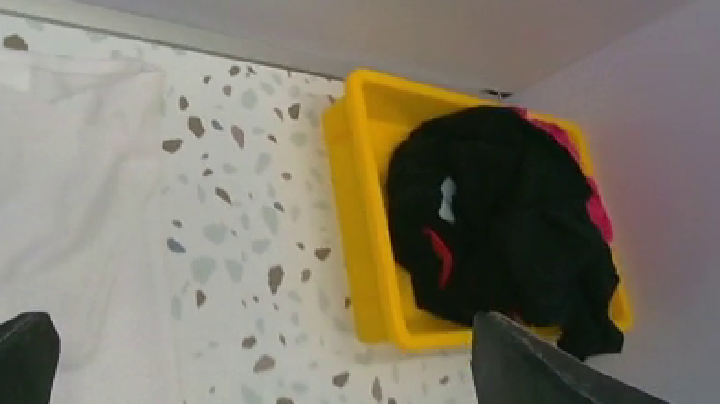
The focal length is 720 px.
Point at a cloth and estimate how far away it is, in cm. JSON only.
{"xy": [518, 248], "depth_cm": 58.7}
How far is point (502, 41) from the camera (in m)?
0.767
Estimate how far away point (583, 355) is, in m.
0.701
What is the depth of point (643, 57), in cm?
79.9
